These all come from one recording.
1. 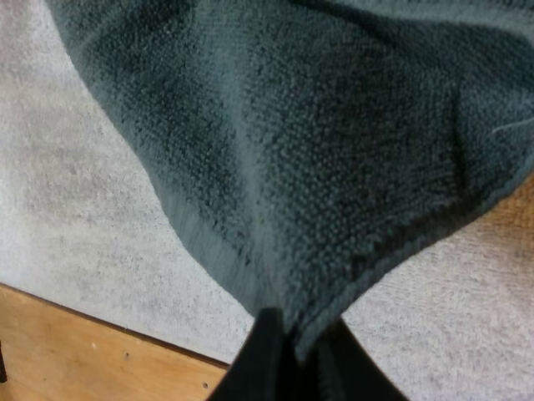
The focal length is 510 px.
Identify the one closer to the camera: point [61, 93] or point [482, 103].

Point [482, 103].

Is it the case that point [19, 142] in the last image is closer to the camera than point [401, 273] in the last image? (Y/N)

N.

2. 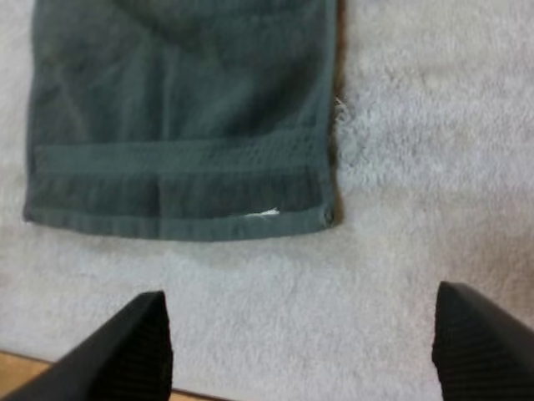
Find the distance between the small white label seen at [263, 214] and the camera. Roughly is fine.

34 centimeters.

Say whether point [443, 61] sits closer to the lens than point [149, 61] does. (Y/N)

Y.

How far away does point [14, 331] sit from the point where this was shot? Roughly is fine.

45 centimeters.

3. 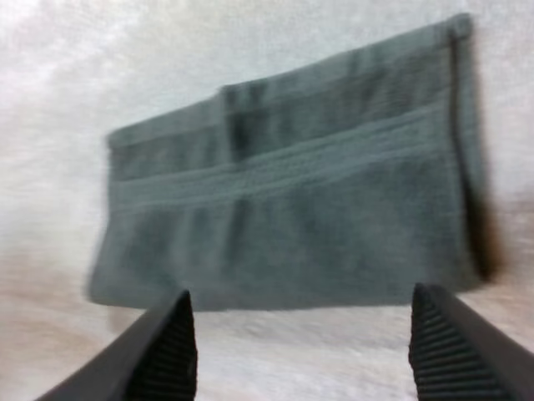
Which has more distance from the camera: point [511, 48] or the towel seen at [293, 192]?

The towel seen at [293, 192].

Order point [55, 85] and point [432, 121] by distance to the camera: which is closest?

Point [432, 121].

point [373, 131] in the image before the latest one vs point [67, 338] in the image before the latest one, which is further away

Point [67, 338] in the image before the latest one.

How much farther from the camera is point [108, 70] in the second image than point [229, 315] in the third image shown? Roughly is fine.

9 centimeters.

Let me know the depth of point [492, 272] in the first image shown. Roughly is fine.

20 centimeters.

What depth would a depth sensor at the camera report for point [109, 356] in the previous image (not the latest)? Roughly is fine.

8 centimeters.

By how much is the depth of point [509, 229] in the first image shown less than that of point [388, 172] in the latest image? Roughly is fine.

8 centimeters.

